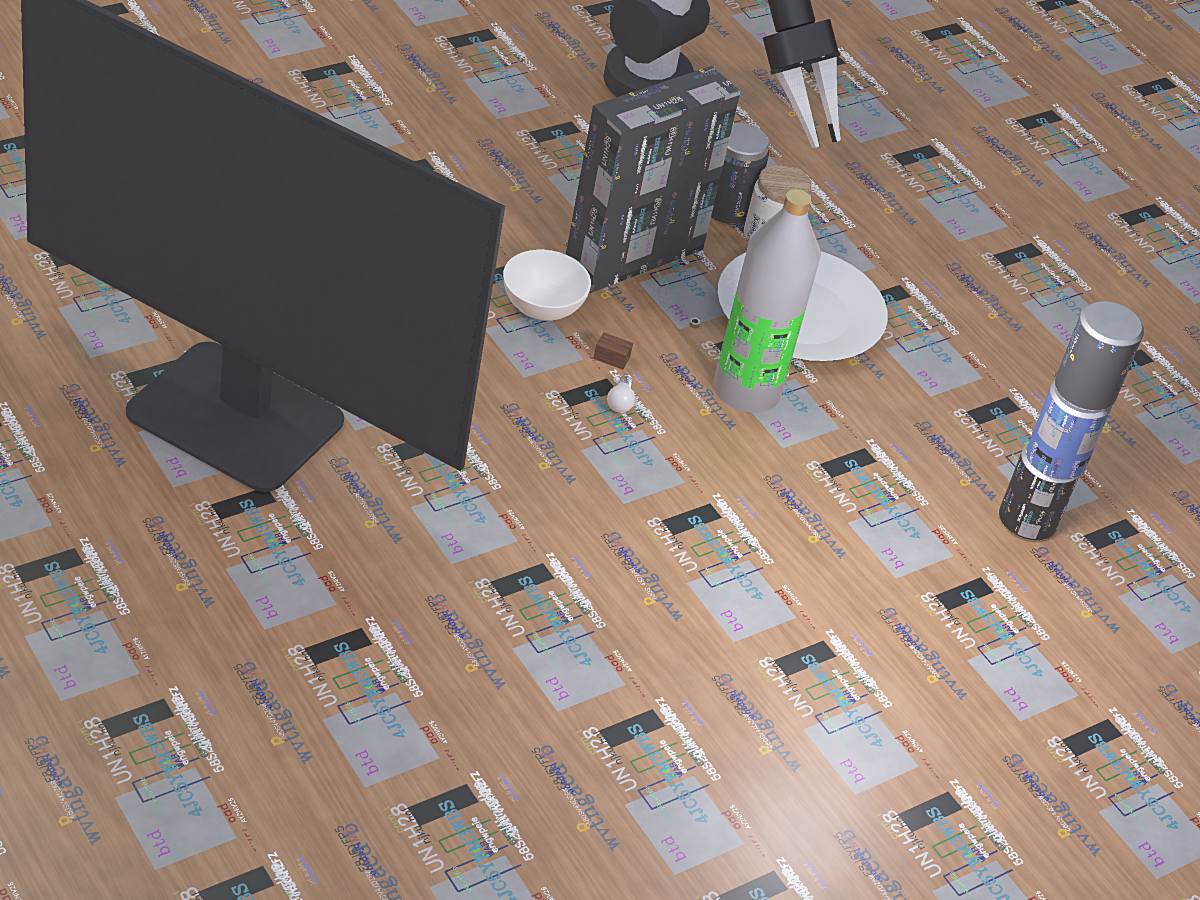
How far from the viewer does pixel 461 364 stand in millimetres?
2529

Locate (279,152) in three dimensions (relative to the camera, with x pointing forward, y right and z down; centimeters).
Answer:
(248.4, -34.0, -31.6)

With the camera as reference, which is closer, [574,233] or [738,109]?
[574,233]

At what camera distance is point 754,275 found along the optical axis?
110.12 inches

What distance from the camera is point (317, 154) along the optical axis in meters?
2.457

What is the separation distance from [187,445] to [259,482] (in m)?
0.101

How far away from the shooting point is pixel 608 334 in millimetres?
2960

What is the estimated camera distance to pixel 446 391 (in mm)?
2566

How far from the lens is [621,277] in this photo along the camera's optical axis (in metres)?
3.070

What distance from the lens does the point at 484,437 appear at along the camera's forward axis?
283.1 centimetres

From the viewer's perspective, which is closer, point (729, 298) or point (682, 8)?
point (729, 298)

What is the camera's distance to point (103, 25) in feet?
8.237

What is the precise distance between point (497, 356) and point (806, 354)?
0.400m

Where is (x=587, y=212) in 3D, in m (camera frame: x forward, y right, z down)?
(2.988, -0.016, -0.303)

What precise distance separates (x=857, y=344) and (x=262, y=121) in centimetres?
91.6

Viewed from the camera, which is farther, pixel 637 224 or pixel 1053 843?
pixel 637 224

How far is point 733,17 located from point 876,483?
0.984 meters
